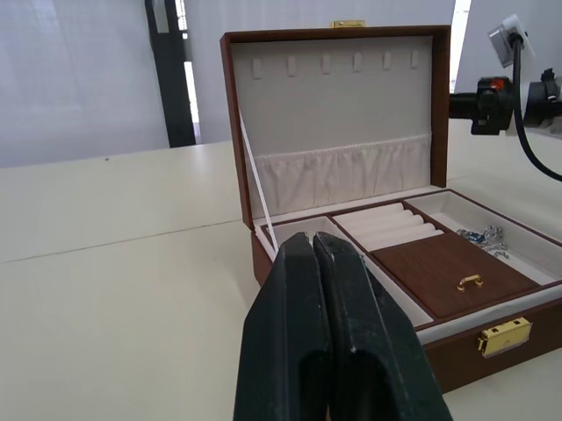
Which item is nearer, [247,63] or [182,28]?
[247,63]

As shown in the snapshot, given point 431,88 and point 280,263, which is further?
point 431,88

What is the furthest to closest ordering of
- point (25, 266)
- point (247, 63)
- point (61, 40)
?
point (61, 40)
point (25, 266)
point (247, 63)

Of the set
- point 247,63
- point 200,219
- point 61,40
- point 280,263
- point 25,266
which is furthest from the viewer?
point 61,40

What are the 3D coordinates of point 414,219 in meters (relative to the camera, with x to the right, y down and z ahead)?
(0.122, 0.013, 0.320)

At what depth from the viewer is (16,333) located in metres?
0.276

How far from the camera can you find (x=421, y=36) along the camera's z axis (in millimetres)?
354

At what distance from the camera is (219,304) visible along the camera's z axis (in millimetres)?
305

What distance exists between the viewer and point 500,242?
31.9 centimetres

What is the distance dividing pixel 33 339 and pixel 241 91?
0.861ft

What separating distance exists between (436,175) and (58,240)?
44.7 cm

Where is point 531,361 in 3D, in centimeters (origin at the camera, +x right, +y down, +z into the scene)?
(17.3, 10.8, 23.8)

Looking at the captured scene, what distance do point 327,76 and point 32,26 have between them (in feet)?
2.345

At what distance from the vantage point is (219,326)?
281mm

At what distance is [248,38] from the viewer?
0.965 ft

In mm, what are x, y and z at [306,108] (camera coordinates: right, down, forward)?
(25, -93, 335)

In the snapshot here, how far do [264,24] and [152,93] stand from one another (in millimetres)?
313

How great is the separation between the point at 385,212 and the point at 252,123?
0.499 feet

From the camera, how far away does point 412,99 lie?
14.59 inches

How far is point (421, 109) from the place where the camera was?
37.7 centimetres

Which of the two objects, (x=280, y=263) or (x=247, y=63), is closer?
(x=280, y=263)

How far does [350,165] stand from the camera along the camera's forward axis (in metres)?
0.361

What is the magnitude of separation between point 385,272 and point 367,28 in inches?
8.95
